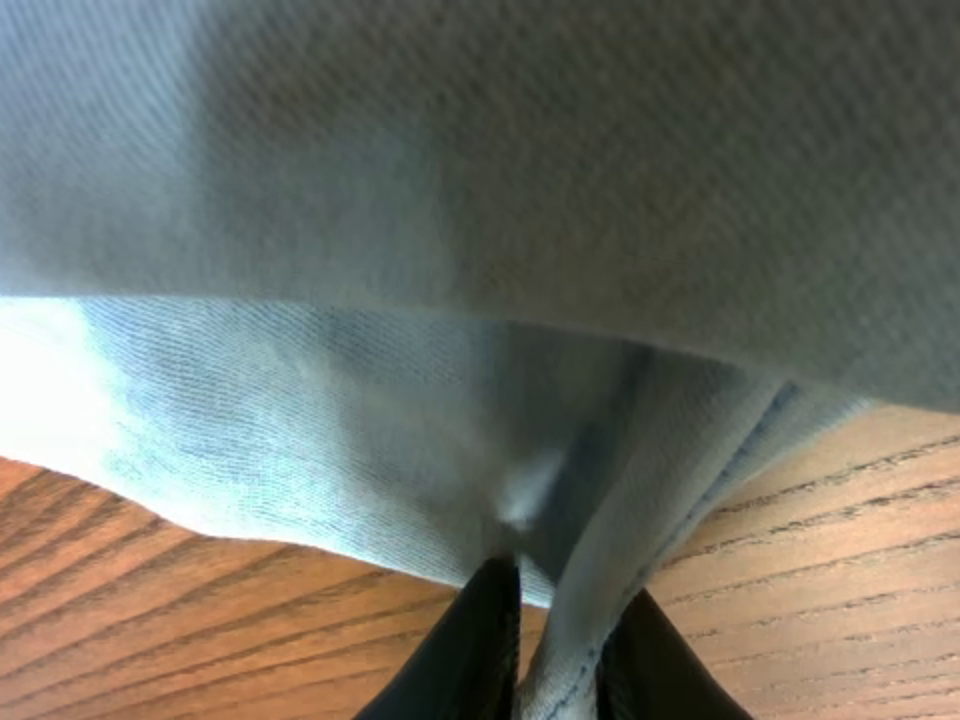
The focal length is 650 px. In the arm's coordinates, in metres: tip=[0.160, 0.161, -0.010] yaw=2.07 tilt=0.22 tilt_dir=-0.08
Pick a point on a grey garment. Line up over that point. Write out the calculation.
Grey garment: at (481, 261)
Where the gripper would land: (550, 595)
Gap right in the picture: about -0.003 m
Gap up in the picture: about 0.061 m
Picture right, in the arm's axes = (cos(yaw), sin(yaw)) = (cos(2.07), sin(2.07)) = (-0.479, 0.878)
Picture up, in the arm's axes = (-sin(yaw), cos(yaw)) = (-0.878, -0.479)
Move = gap right * picture right + gap up * picture up = -0.003 * (-0.479, 0.878) + 0.061 * (-0.878, -0.479) = (-0.052, -0.032) m
New position = tip + move = (0.160, 0.161) + (-0.052, -0.032) = (0.108, 0.129) m
Length of the move = sqrt((-0.052)^2 + (-0.032)^2) = 0.061 m
Lined up before moving (within 0.02 m)? 0.061 >= 0.02, so no
